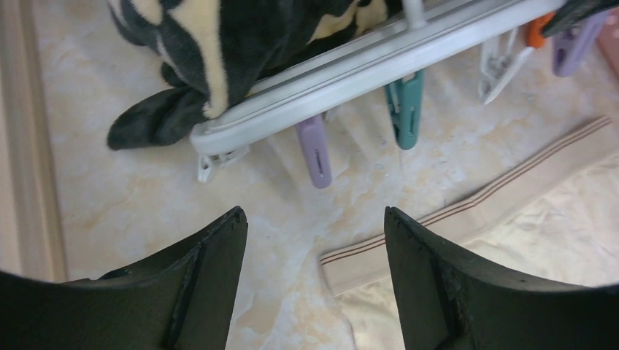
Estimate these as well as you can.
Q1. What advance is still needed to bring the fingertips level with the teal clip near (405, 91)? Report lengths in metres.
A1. 0.084 m.

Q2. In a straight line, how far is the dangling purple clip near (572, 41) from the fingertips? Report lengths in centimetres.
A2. 21.5 cm.

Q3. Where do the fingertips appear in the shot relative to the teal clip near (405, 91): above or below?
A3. Below.

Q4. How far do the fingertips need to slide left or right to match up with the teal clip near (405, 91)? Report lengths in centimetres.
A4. Right: 5.6 cm.

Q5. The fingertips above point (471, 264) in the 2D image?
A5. Yes.

